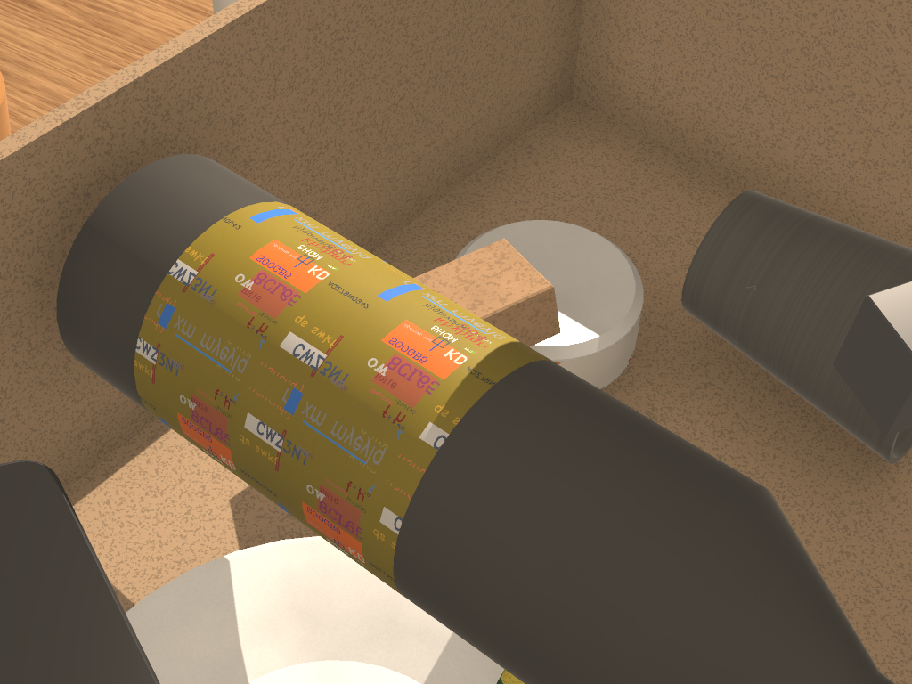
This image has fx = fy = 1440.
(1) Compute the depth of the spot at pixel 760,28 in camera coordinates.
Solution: Its depth is about 26.0in.
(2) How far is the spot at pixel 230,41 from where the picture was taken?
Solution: The camera is 20.7in from the spot at pixel 230,41.
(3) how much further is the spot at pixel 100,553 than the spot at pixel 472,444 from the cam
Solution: I'd say 5.8in.
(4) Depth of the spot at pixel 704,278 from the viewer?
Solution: Around 23.7in.
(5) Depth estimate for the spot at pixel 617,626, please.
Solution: 15.3in.
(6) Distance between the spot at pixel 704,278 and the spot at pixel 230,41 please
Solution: I get 8.5in.
